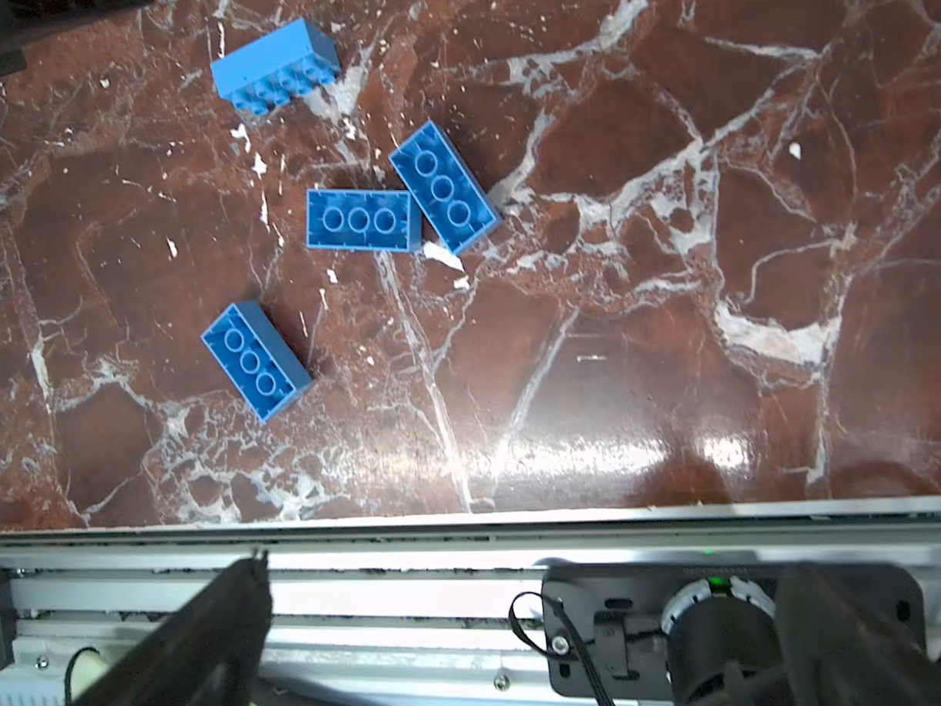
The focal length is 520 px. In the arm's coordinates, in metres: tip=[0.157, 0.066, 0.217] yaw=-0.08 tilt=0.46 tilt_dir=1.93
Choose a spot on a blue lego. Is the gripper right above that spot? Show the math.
Blue lego: pixel (445, 190)
Going straight down, the gripper lands at: (585, 359)
Offset right in the picture ≈ -0.079 m
Offset up in the picture ≈ 0.092 m
Picture right, in the arm's axes = (cos(yaw), sin(yaw)) = (cos(-0.08), sin(-0.08)) = (0.997, -0.080)
Picture up, in the arm's axes = (-sin(yaw), cos(yaw)) = (0.080, 0.997)
Move = offset right * picture right + offset up * picture up = -0.079 * (0.997, -0.080) + 0.092 * (0.080, 0.997) = (-0.071, 0.098) m
Goal = tip + move = (0.157, 0.066) + (-0.071, 0.098) = (0.086, 0.164) m
Distance to move = sqrt((-0.071)^2 + 0.098^2) = 0.121 m
Lined up (within 0.02 m)? 0.121 >= 0.02, so no
